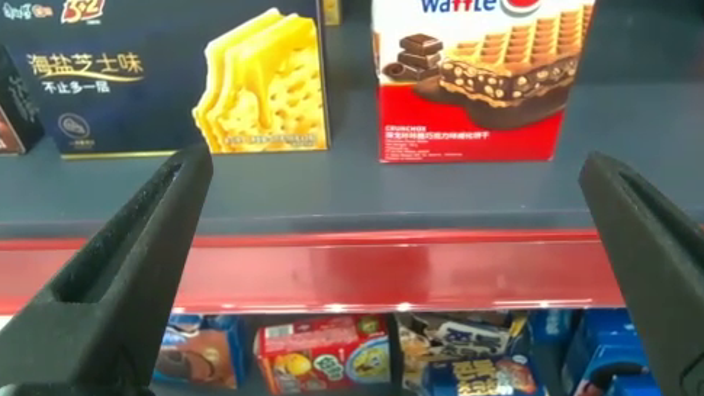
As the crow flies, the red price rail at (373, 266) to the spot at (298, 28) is 0.121 m.
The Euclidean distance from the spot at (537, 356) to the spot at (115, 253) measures 0.598 m.
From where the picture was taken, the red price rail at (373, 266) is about 0.232 m away.
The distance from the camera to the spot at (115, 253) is 0.091 m.
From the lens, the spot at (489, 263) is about 0.232 m away.
